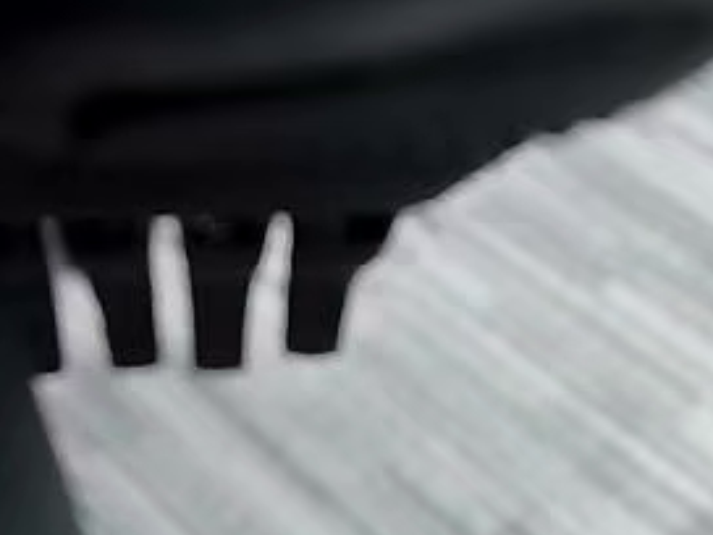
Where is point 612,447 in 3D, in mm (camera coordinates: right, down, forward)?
(174, 126, 575)

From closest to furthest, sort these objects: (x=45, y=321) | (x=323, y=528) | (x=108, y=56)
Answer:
(x=108, y=56)
(x=45, y=321)
(x=323, y=528)

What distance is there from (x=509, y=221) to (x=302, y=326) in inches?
20.93

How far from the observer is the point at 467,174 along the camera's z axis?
6.9 cm

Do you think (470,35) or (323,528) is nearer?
(470,35)

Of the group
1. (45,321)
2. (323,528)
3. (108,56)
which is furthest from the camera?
(323,528)

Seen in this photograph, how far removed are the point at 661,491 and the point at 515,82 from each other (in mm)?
562

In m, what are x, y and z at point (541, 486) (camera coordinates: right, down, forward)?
(0.126, 0.152, 0.562)

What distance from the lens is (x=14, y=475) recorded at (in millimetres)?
72

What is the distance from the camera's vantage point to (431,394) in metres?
0.59

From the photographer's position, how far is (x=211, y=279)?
119mm

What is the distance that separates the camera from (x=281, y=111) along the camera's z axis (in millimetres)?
58

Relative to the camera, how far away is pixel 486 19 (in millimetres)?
55

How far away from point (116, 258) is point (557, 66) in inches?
2.42

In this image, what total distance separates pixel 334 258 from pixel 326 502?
18.47 inches

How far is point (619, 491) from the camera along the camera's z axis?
1.841 ft

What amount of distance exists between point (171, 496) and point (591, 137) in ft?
1.41

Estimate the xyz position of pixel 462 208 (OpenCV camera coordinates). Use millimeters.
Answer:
(80, -44, 656)

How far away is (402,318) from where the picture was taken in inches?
24.19

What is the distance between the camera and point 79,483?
553 millimetres

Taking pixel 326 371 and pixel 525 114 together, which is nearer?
pixel 525 114

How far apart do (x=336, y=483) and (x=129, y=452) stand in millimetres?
157
